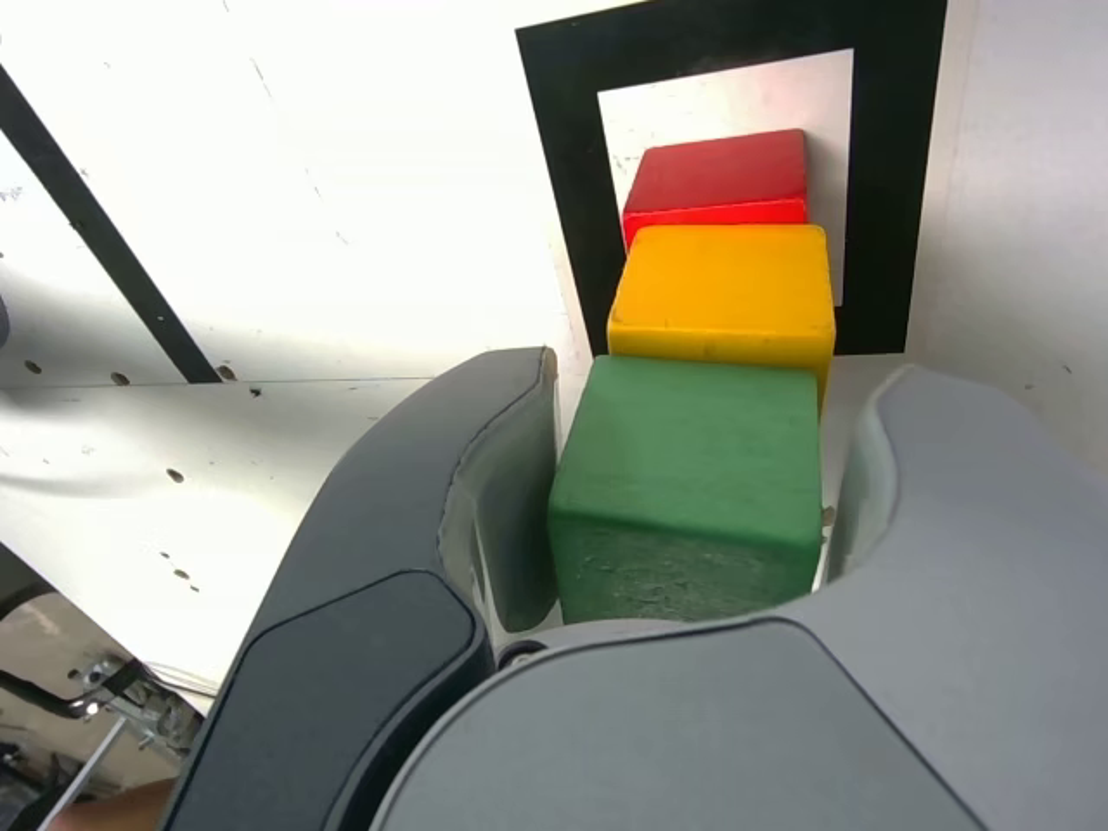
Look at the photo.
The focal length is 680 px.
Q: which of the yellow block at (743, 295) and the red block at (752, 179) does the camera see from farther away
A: the red block
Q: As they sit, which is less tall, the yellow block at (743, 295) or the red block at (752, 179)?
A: the red block
